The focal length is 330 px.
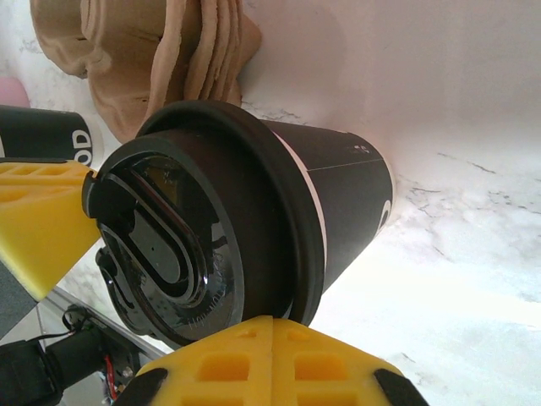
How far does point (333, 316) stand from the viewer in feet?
0.712

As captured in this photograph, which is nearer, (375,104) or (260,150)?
(260,150)

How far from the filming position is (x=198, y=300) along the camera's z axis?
10.2 centimetres

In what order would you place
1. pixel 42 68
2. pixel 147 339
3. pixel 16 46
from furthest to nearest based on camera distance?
pixel 16 46 > pixel 42 68 > pixel 147 339

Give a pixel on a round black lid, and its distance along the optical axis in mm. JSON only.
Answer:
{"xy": [177, 246], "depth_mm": 98}

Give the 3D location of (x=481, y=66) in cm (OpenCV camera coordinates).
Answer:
(9.1, -6.0, 14.1)

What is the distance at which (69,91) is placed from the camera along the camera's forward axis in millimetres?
393

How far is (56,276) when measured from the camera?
0.110m

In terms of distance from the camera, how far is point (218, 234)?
0.092 m

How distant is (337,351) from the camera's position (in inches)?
2.78

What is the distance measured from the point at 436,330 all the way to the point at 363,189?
100 mm

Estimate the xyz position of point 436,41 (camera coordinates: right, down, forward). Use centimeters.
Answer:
(7.6, -7.4, 15.0)

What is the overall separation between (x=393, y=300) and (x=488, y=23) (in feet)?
0.463

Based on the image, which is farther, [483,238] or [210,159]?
[483,238]

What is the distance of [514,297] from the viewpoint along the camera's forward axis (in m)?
0.151

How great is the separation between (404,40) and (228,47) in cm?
8.5

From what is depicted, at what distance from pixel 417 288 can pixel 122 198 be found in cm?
15.2

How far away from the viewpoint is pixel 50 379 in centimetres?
40.5
